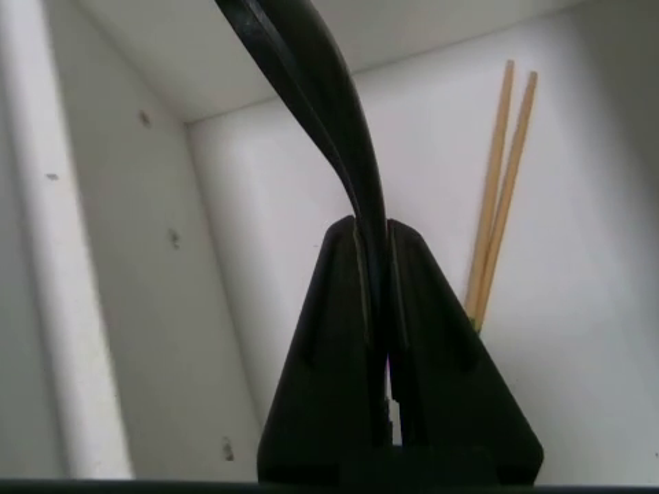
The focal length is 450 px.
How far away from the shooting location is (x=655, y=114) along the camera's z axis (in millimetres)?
278

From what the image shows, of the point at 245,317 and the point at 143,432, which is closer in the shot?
the point at 143,432

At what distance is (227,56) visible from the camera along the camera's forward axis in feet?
0.744

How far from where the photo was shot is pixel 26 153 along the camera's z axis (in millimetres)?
145

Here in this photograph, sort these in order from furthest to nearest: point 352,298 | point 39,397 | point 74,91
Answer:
point 74,91 → point 39,397 → point 352,298

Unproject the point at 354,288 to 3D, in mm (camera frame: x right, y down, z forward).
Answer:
(5, 9, 97)

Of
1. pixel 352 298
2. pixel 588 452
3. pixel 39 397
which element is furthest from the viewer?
pixel 588 452

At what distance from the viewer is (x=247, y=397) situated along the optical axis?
251 millimetres

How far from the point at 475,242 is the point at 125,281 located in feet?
0.638

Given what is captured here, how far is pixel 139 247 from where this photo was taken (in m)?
0.179

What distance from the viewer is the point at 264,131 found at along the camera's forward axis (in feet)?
0.932

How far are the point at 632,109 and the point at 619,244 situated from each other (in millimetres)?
90

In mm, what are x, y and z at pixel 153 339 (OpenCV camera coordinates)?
(-65, 34, 167)

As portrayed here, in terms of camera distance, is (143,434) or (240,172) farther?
(240,172)

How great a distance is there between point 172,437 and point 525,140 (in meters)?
0.254

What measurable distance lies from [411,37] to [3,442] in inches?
9.86

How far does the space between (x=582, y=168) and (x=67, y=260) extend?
278mm

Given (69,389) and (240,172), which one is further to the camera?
(240,172)

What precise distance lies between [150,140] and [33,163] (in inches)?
3.20

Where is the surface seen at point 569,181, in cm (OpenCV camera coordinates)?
(14.8, -4.0, 27.4)

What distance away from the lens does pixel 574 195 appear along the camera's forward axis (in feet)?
0.892

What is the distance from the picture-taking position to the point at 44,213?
142 millimetres

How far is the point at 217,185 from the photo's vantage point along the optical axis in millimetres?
281
